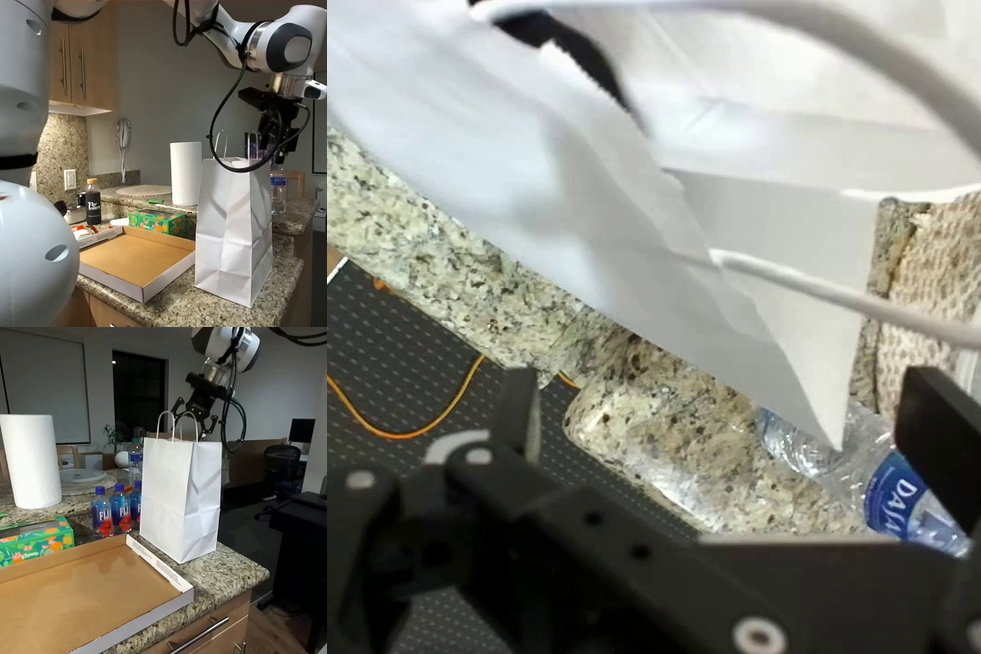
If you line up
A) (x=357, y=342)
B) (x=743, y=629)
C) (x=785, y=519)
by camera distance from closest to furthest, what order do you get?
(x=743, y=629) < (x=785, y=519) < (x=357, y=342)

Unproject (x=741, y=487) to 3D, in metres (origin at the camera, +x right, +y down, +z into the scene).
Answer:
(0.065, 0.120, 0.507)

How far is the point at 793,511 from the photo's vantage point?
545 millimetres

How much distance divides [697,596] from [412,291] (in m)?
0.42

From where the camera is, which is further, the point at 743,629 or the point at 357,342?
the point at 357,342

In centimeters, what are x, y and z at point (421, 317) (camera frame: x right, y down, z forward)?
(-47.1, -1.9, 131.4)

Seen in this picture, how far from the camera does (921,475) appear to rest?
15.5 centimetres

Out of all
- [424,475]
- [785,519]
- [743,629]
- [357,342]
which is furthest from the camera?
[357,342]

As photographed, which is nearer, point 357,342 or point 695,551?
point 695,551

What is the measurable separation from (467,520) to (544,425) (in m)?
1.43

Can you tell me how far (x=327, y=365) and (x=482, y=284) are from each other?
0.93 metres

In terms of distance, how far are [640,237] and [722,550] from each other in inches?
4.29

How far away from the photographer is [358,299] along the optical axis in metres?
1.25

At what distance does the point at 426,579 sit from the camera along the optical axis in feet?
0.37

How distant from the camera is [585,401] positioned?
0.43 m

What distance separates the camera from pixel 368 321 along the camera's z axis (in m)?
1.27

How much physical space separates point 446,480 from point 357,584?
27 mm

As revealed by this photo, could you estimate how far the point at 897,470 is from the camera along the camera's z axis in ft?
1.27

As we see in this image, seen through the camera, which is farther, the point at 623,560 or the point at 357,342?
the point at 357,342

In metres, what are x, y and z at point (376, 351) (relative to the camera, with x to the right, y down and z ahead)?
(-0.555, 0.048, 1.289)

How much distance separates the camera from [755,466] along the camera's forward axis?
506 mm

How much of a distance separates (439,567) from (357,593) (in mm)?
32

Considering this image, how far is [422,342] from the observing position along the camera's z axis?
1.33 metres
